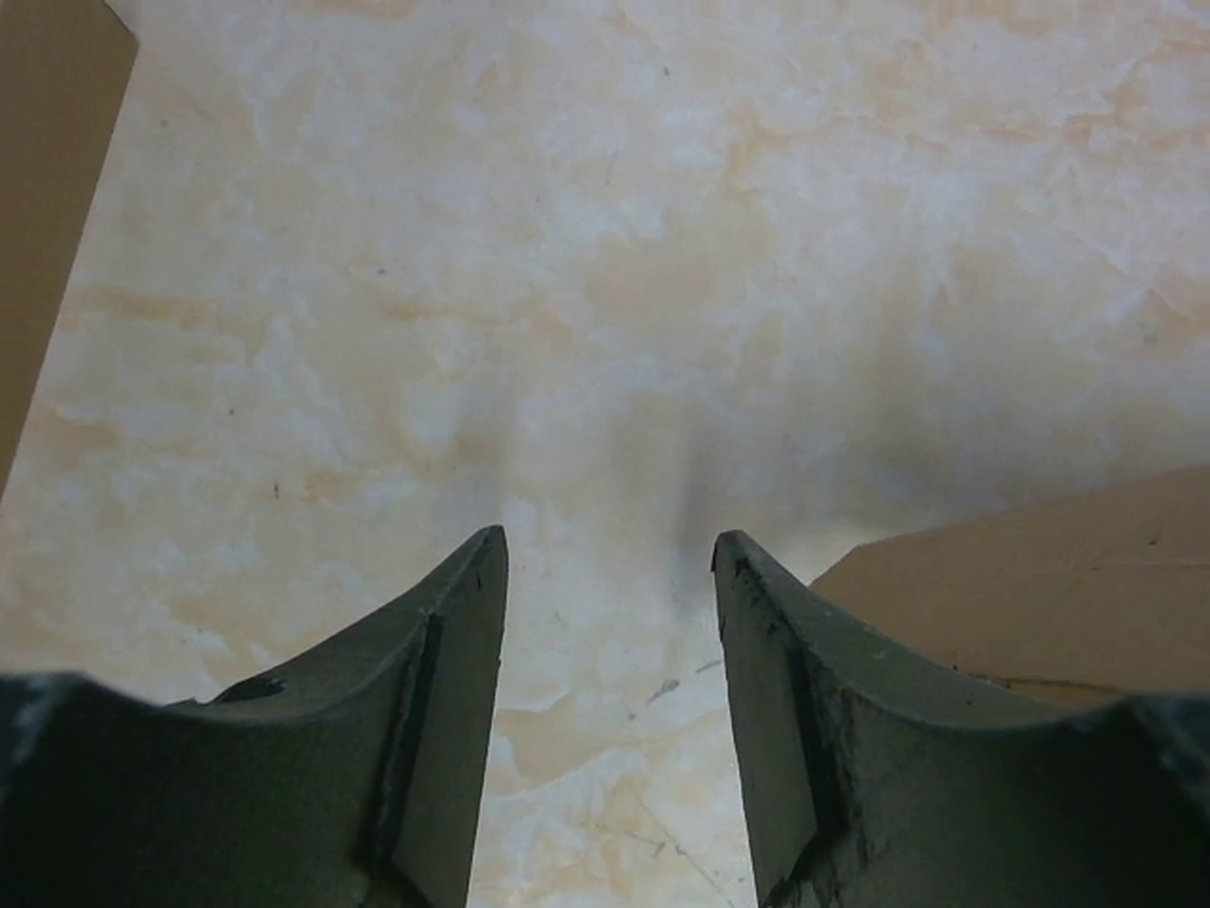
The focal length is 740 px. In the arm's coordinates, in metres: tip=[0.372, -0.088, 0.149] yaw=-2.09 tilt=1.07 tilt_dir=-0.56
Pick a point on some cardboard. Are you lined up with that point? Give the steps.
Cardboard: at (65, 48)
Where the gripper would land if it went straight down: (598, 575)
Offset right in the picture ≈ -0.188 m
Offset up in the picture ≈ 0.177 m
Picture right, in the arm's axes = (cos(yaw), sin(yaw)) = (cos(-2.09), sin(-2.09)) = (-0.496, -0.868)
Picture up, in the arm's axes = (-sin(yaw), cos(yaw)) = (0.868, -0.496)
Move = offset right × picture right + offset up × picture up = -0.188 × (-0.496, -0.868) + 0.177 × (0.868, -0.496) = (0.247, 0.075) m
Goal = tip + move = (0.372, -0.088) + (0.247, 0.075) = (0.619, -0.013) m
Distance to move = √(0.247² + 0.075²) = 0.258 m
Lined up (within 0.02 m)? 0.258 ≥ 0.02, so no
